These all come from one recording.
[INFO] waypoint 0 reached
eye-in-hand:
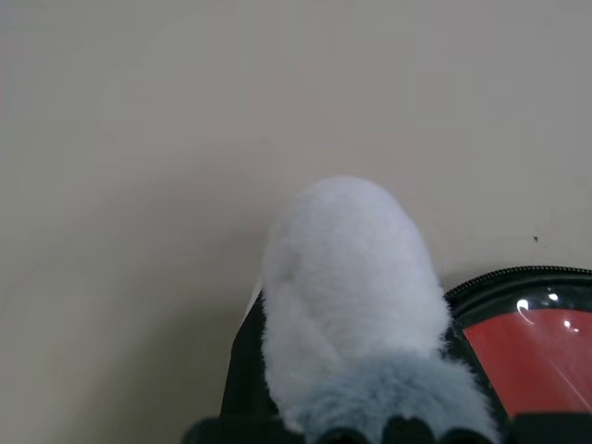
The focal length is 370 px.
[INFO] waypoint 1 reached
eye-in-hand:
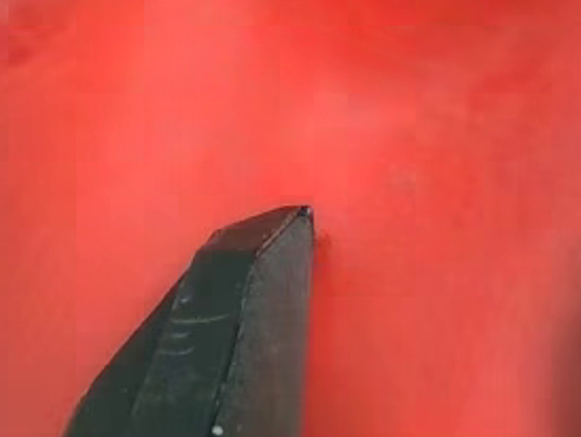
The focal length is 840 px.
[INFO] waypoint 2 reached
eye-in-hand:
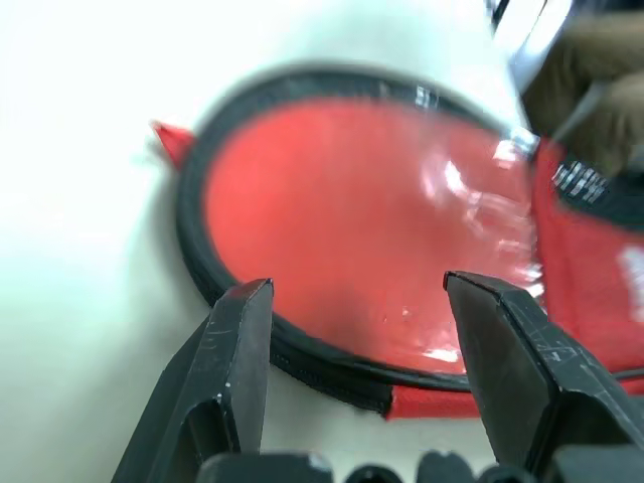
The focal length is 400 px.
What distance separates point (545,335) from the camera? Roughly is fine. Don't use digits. three inches
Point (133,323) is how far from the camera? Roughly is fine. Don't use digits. five inches
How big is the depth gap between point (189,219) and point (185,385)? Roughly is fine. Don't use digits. three inches
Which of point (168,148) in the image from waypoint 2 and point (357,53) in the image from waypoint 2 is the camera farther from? point (357,53) in the image from waypoint 2
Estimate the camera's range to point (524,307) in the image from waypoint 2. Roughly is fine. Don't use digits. three inches
